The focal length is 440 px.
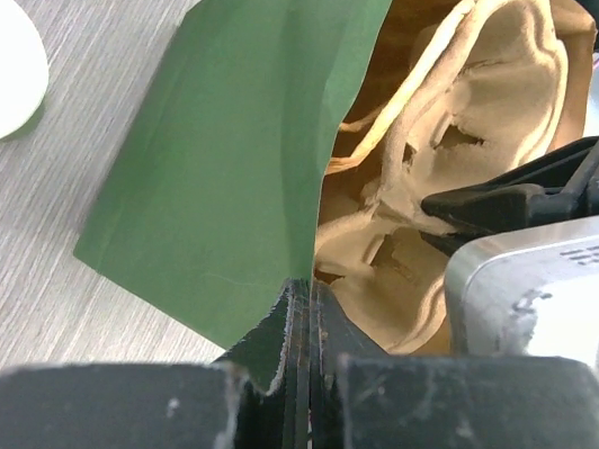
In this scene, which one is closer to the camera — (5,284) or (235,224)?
(235,224)

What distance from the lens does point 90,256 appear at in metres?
0.338

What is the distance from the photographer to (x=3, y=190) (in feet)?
1.092

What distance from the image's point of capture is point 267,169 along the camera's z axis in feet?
0.605

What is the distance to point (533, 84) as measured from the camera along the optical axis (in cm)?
20.7

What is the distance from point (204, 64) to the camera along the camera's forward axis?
0.262 meters

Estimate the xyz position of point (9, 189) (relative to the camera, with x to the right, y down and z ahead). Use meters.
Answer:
(-0.215, -0.026, 0.334)

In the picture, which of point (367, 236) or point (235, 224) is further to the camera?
point (367, 236)

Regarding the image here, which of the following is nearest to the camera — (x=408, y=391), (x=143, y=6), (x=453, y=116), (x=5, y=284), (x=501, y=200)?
(x=408, y=391)

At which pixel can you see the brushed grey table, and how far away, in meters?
[45,254], 0.345 meters

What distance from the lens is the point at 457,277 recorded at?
0.369 feet

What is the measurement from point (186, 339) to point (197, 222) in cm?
19.5

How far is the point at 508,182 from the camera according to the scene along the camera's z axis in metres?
0.186

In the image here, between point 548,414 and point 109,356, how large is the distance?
1.278ft

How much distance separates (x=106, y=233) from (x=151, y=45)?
0.159 metres

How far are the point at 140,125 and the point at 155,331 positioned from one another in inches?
6.71

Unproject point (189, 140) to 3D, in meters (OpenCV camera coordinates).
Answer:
(-0.063, -0.048, 0.257)

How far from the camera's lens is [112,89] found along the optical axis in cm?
35.6
